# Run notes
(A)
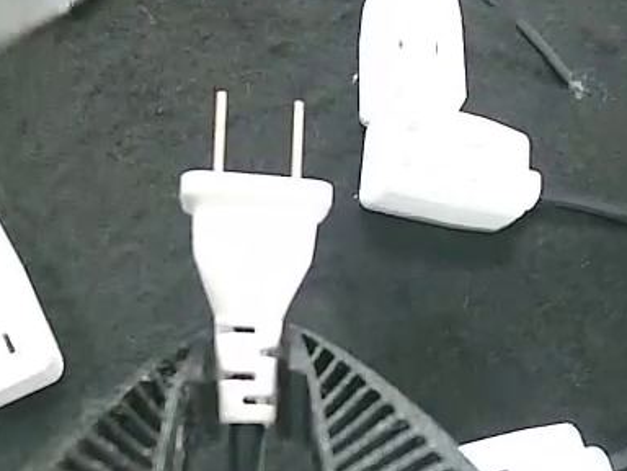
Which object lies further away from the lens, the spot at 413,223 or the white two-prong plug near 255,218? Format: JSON {"answer": "spot at 413,223"}
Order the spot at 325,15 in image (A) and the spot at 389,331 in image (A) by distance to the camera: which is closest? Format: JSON {"answer": "spot at 389,331 in image (A)"}
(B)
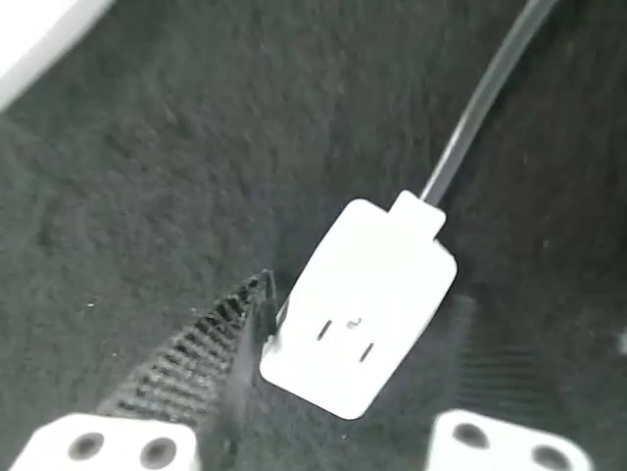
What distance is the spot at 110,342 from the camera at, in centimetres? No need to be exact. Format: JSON {"answer_cm": 14}
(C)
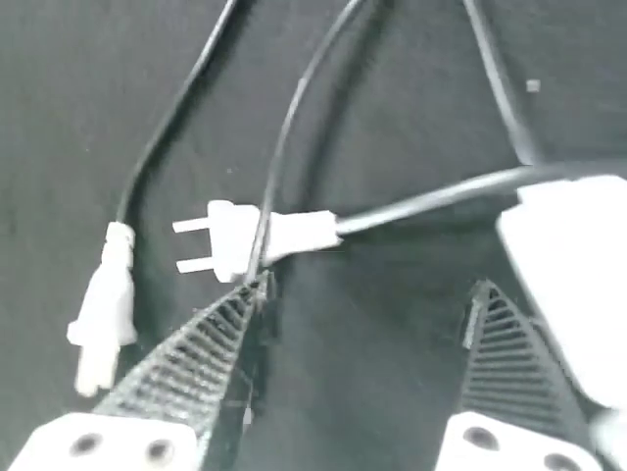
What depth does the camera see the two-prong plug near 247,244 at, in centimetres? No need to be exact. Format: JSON {"answer_cm": 14}
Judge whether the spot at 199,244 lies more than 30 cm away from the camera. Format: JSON {"answer": false}
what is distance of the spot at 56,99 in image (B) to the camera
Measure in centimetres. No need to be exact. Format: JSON {"answer_cm": 11}
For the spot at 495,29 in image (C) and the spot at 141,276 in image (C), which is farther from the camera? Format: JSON {"answer": "spot at 141,276 in image (C)"}
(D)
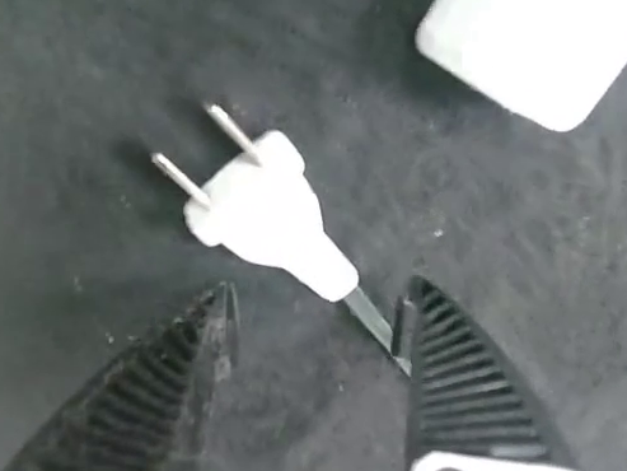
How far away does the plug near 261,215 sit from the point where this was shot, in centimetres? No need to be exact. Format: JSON {"answer_cm": 11}
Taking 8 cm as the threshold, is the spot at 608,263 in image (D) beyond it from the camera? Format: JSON {"answer": true}
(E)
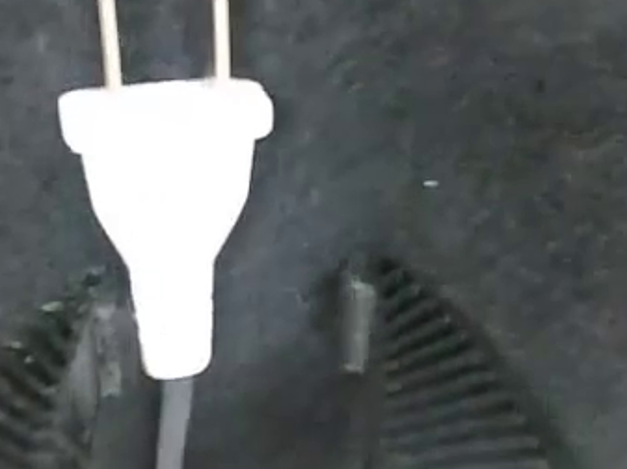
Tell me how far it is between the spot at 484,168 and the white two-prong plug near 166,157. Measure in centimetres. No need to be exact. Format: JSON {"answer_cm": 4}
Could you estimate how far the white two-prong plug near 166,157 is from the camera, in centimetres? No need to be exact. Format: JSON {"answer_cm": 10}
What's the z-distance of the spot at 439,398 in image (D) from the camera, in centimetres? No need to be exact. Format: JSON {"answer_cm": 9}
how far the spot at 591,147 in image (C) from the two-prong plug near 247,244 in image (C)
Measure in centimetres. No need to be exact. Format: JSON {"answer_cm": 10}
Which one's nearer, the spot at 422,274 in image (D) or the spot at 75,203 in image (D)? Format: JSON {"answer": "spot at 75,203 in image (D)"}
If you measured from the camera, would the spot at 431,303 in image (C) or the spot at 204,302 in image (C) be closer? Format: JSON {"answer": "spot at 431,303 in image (C)"}
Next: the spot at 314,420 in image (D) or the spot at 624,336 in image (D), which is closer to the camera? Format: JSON {"answer": "spot at 314,420 in image (D)"}
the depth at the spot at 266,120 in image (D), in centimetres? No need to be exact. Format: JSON {"answer_cm": 11}
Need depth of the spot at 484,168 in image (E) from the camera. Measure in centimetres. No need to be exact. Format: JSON {"answer_cm": 12}
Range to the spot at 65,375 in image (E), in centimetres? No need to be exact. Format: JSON {"answer_cm": 10}
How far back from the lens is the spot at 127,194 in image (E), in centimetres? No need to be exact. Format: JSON {"answer_cm": 10}
